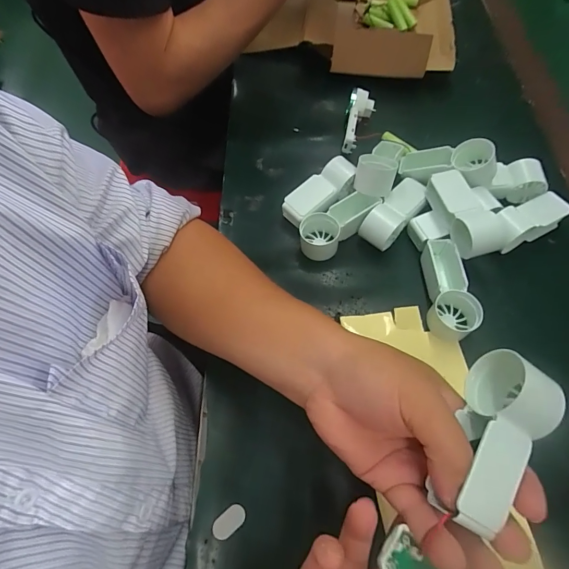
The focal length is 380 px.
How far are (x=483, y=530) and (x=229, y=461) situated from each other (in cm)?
19.1

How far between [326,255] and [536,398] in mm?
224

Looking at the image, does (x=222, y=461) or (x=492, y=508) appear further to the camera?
(x=222, y=461)

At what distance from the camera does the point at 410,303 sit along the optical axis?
36.7 centimetres

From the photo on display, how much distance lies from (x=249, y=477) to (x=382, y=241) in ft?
0.80

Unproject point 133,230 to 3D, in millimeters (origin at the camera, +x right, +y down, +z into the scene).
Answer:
(-110, -40, 277)

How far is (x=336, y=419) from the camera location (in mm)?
227

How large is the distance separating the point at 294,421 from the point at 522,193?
1.105 ft

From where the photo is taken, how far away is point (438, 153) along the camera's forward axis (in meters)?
0.40

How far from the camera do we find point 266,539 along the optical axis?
11.48 inches

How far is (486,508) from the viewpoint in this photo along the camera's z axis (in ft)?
0.65

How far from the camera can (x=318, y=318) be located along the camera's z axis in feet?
0.87

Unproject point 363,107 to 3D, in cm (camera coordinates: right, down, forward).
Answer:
(10.0, -22.2, 46.5)

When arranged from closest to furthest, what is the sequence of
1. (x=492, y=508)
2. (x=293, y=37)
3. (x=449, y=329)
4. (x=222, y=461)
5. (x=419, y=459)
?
1. (x=492, y=508)
2. (x=419, y=459)
3. (x=222, y=461)
4. (x=449, y=329)
5. (x=293, y=37)

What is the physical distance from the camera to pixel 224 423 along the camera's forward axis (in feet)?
1.08

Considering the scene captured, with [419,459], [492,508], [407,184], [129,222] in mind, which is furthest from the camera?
[407,184]

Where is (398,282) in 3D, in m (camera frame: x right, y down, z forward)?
(0.115, -0.003, 0.384)

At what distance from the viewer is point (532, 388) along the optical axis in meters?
0.20

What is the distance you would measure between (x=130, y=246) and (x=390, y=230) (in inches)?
9.26

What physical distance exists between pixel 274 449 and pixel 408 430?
15.0 cm

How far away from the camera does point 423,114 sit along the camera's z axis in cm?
61.1

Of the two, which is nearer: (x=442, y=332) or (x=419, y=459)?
(x=419, y=459)

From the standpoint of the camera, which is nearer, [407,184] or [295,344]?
[295,344]
